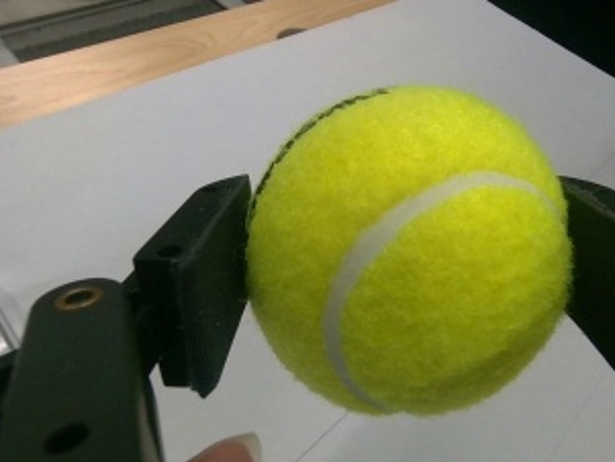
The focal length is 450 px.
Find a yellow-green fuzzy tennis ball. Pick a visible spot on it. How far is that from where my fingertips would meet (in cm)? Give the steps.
Where the fingertips would meet: pixel (391, 226), depth ≈ 10.8 cm
Yellow-green fuzzy tennis ball: pixel (409, 244), depth ≈ 7.3 cm
Forward = object depth − fingertip depth = 7.3 − 10.8 = -3.5 cm
Right of the fingertips ≈ 0.1 cm
Down from the fingertips ≈ 0.4 cm
Straight-line distance = √(forward² + right² + down²) = √((-3.5)² + 0.1² + 0.4²) = 3.5 cm
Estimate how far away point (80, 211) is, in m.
0.27
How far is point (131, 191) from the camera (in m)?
0.29
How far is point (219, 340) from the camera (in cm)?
8.6
